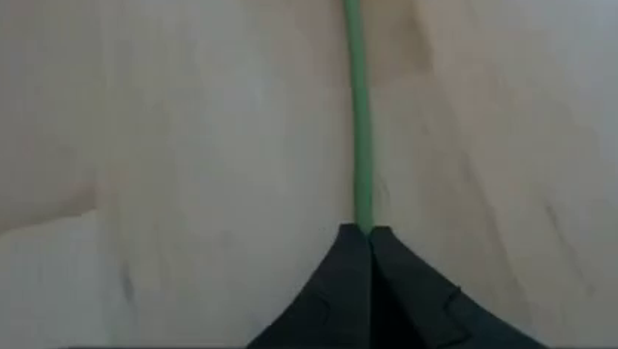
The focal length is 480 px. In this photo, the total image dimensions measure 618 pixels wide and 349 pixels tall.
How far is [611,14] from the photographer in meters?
0.126

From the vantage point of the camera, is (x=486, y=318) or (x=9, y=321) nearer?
(x=486, y=318)

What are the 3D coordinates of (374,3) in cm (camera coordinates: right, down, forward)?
(1.8, -4.7, 13.1)

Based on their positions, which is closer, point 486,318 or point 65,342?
point 486,318

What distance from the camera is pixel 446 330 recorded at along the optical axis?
0.063 m

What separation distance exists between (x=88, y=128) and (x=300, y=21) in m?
0.062

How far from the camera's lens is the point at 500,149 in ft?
0.373

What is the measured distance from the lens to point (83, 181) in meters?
0.117

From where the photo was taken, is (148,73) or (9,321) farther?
(148,73)

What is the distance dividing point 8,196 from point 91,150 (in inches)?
0.86

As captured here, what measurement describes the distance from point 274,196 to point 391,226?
0.091 ft

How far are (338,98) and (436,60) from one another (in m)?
0.028

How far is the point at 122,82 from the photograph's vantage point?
0.415ft

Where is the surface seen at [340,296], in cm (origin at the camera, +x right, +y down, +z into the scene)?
(0.5, 1.8, 7.2)

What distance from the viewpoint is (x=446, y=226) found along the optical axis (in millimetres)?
108

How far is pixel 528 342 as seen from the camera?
0.061m

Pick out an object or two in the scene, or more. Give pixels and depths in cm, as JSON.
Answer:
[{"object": "stem", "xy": [362, 201], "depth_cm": 11.1}]

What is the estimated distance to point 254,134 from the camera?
11.9 centimetres
